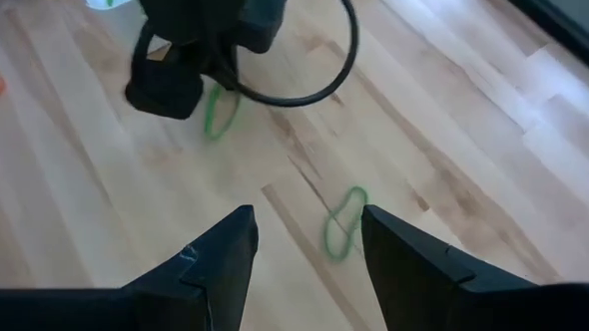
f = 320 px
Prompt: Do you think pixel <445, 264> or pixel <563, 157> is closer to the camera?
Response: Pixel <445, 264>.

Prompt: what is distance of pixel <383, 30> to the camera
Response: Approx. 40.6 cm.

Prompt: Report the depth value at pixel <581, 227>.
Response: Approx. 32.7 cm.

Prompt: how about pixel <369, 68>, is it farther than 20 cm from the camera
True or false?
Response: True.

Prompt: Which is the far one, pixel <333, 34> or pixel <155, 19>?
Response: Pixel <333, 34>.

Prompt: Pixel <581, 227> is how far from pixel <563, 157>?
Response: Approx. 7.5 cm.

